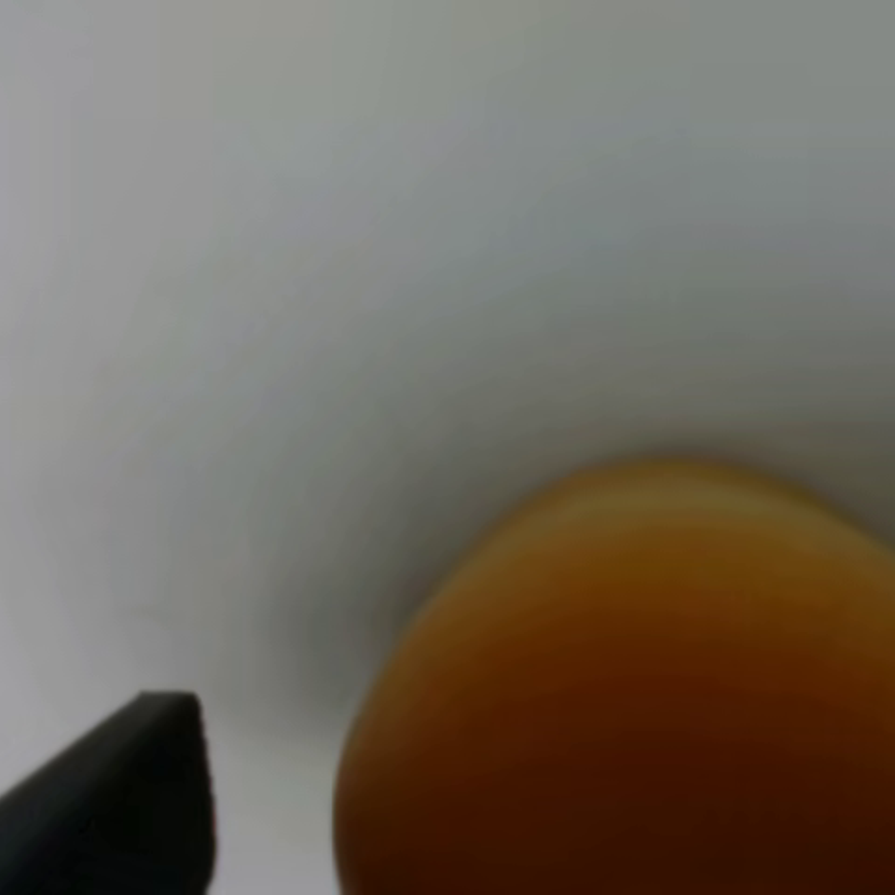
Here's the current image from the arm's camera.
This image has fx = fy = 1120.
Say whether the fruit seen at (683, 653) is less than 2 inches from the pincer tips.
Yes

